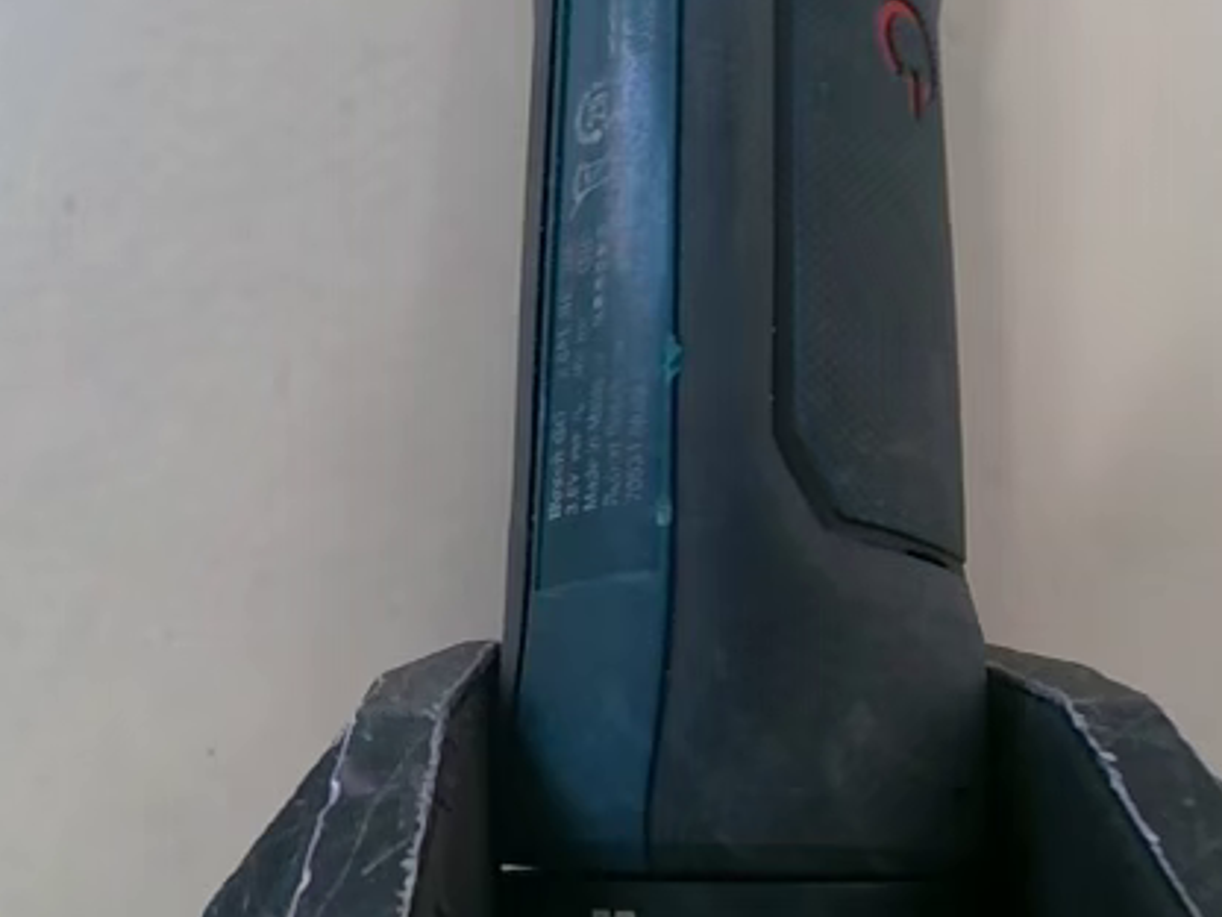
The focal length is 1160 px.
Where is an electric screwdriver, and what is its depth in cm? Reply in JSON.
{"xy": [744, 803], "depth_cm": 7.4}
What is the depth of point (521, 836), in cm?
7.9
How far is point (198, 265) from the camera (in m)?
0.118
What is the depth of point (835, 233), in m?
0.086
